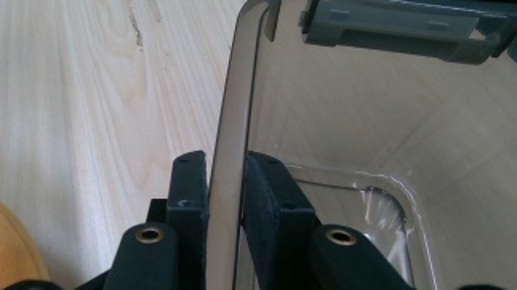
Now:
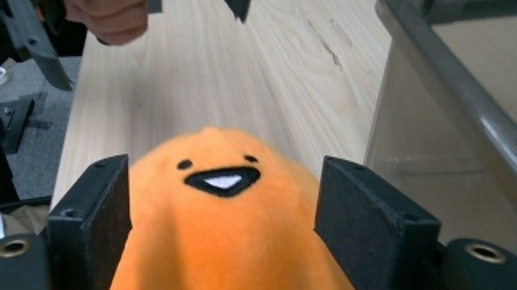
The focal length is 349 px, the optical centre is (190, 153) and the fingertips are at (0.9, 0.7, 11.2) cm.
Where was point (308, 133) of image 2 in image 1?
[88, 127]
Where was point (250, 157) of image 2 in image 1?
out of view
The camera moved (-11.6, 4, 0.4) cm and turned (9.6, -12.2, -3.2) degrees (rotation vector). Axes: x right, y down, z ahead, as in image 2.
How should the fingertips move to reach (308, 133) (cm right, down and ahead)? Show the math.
Same point in image 1: (88, 127)
Lens distortion: small
Without the rotation = (88, 127) rotated by (-9.6, 12.2, 3.2) degrees = (165, 182)
Parallax in x = 165 − 308 = -143 px
Pixels from centre = 165 − 190 = -25 px
Depth = (focal length × move right − pixels from centre × move ahead) ÷ parallax = (349 × (-11.6) − (-25) × 0.4) ÷ (-143) = (-4048.4 − (-10)) ÷ (-143) = -4038.4 ÷ (-143) = 28.2 cm
Right of the camera = (x − centre x) × depth ÷ focal length = (308 − 190) × 28.2 ÷ 349 = 9.5 cm
Down from the camera = (y − centre y) × depth ÷ focal length = (133 − 153) × 28.2 ÷ 349 = -1.6 cm
Offset = (right, down, depth) − fingertips = (9.5, -1.6, 28.2) − (0.9, 0.7, 11.2) = (8.6, -2.3, 17.0) cm
Between the fingers? no
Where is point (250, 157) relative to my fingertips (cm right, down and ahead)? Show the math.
Same point in image 1: out of view, so can't triangulate
Depth ≈ 13.7 cm
Right of the camera = (x − centre x) × depth ÷ focal length = (250 − 190) × 13.7 ÷ 349 = 2.4 cm
Down from the camera = (y − centre y) × depth ÷ focal length = (157 − 153) × 13.7 ÷ 349 = 0.2 cm
Offset = (right, down, depth) − fingertips = (2.4, 0.2, 13.7) − (0.9, 0.7, 11.2) = (1.5, -0.5, 2.5) cm
Between the fingers? no
